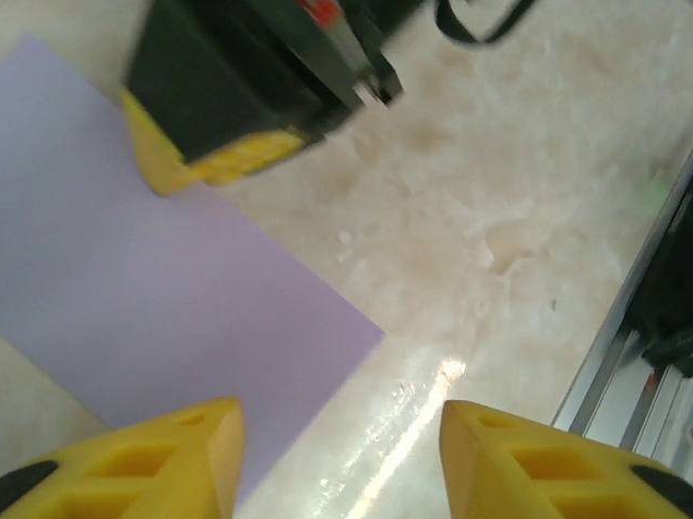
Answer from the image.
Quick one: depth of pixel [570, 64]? 31.8cm
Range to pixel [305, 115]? 14.1cm
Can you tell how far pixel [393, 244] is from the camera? 22.8cm
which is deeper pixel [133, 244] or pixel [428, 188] Pixel [428, 188]
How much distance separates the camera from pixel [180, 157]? 14.1cm
